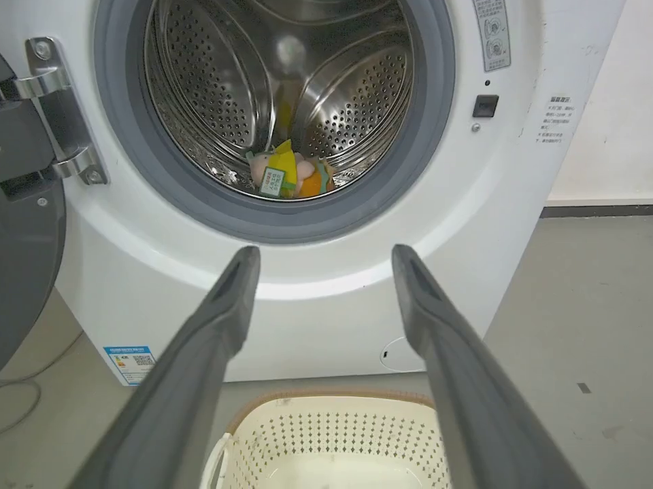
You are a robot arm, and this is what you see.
Tell me the distance from the viewpoint to the plush toy at (288, 176). Measure in centimetres.
47.7 centimeters
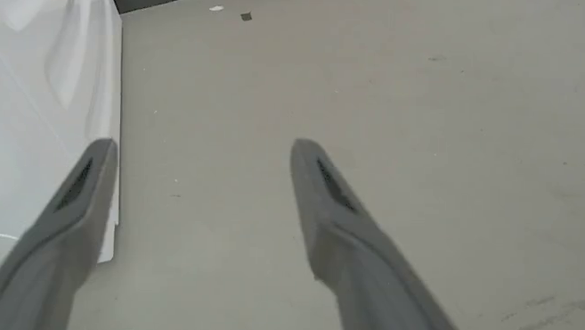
Tell me the distance from the viewpoint to the point at (69, 281). Measure in centimetres.
7.5 centimeters
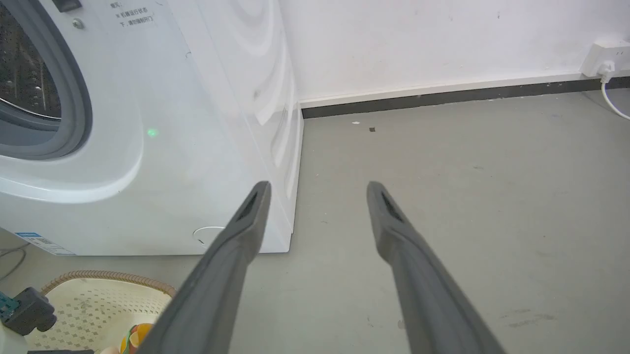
Tell me the distance from the viewpoint to the dark baseboard at (442, 98). Measure in centimetres.
77.5 centimeters
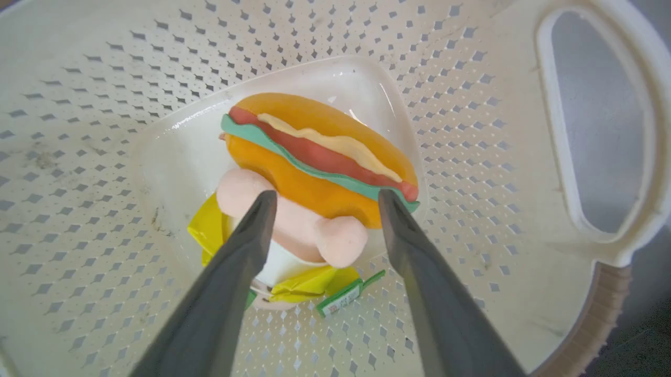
Tell me the distance from the viewpoint to the green tag at (348, 295). Measure in centimetres.
20.3 centimeters
